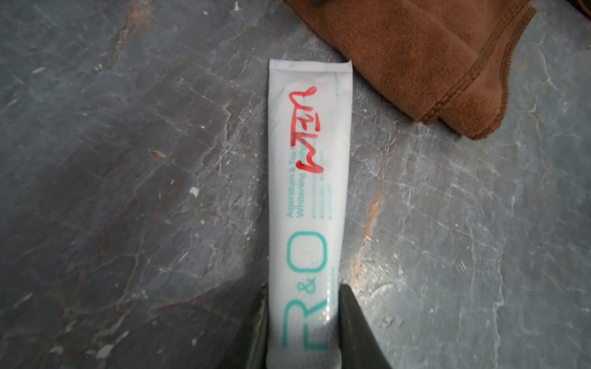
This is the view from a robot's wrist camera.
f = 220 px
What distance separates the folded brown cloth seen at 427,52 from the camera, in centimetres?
11.9
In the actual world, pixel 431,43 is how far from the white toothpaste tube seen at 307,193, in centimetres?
10.7
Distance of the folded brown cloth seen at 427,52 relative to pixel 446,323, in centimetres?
13.6
